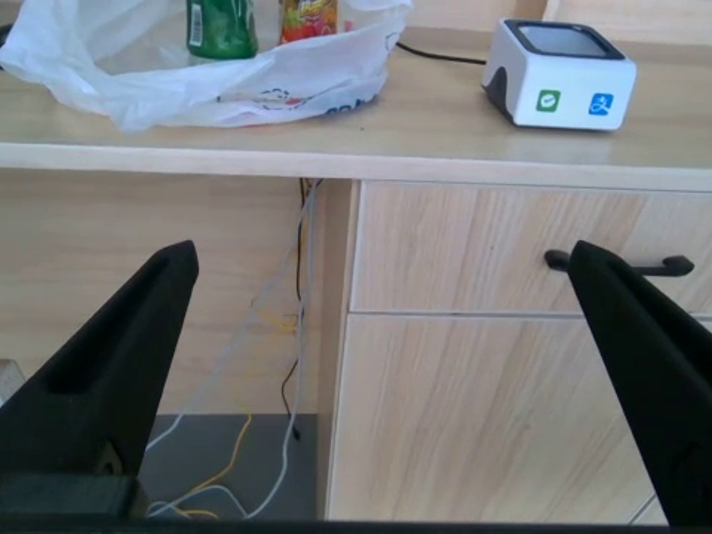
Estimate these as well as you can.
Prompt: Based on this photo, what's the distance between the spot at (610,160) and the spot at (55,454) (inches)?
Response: 16.0

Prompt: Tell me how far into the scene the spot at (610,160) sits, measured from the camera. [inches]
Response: 14.8

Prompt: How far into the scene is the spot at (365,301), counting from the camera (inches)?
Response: 17.4

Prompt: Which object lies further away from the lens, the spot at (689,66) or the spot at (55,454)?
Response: spot at (689,66)

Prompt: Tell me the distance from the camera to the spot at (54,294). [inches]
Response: 39.8

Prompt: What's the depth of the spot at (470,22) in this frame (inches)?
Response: 29.0

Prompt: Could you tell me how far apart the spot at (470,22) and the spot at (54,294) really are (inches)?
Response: 37.9

